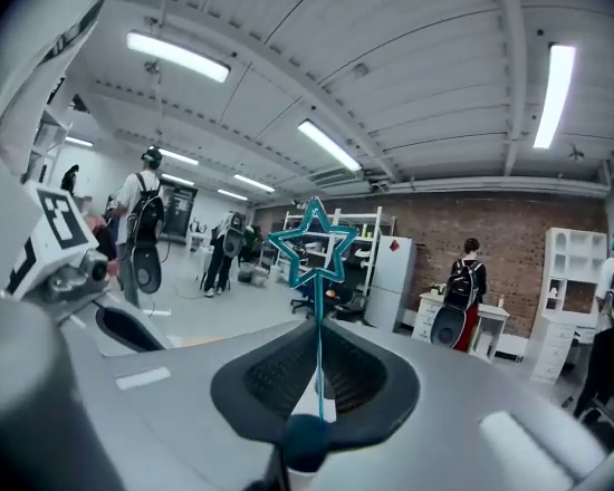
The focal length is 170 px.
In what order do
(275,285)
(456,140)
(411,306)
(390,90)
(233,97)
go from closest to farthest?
(390,90), (456,140), (233,97), (411,306), (275,285)

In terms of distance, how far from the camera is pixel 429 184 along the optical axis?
2.262 meters

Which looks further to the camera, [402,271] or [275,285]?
[275,285]

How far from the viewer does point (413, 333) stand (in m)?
1.999

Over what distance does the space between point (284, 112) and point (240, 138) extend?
1241 mm

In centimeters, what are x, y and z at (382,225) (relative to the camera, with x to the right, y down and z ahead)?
(149.9, -38.1, 314.8)

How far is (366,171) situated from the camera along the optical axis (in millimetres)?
3129

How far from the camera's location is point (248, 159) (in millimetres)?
3719

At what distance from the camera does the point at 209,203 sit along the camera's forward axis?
16.184ft

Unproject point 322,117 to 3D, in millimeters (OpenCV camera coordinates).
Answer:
(183, -1765, 1969)

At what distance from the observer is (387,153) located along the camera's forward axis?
2366 millimetres

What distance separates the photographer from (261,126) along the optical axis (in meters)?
2.411

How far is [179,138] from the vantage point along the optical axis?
2.981m

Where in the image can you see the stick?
(318, 336)

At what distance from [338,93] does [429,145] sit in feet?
4.898

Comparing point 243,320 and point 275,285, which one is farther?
point 275,285

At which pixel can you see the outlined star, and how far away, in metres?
(314, 243), 4.004 metres

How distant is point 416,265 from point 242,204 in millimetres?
5356

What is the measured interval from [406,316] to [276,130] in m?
3.913
